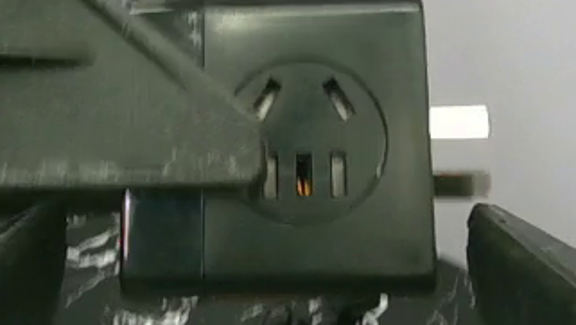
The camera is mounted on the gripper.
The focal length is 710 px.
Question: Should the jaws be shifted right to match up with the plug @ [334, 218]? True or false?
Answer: True

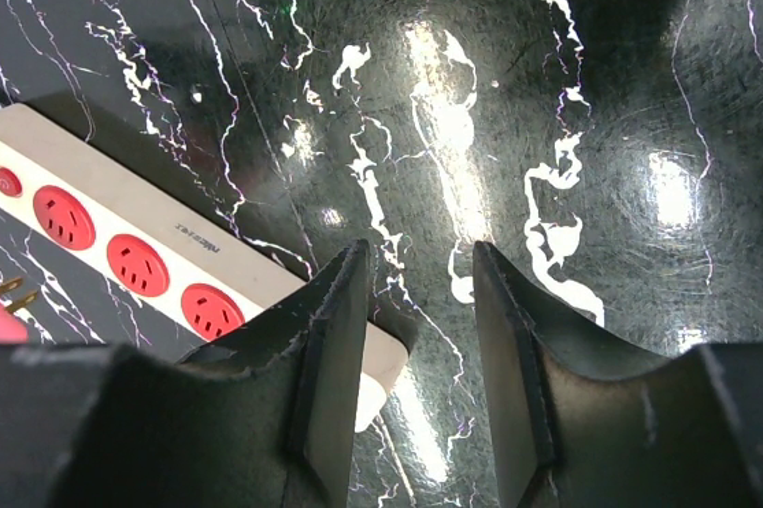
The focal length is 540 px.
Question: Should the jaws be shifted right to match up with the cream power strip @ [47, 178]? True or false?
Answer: False

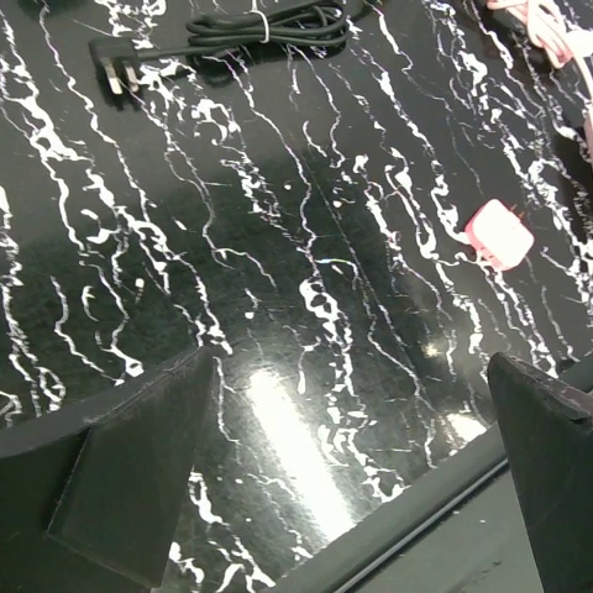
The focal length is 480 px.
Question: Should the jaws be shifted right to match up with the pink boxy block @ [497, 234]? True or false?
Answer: True

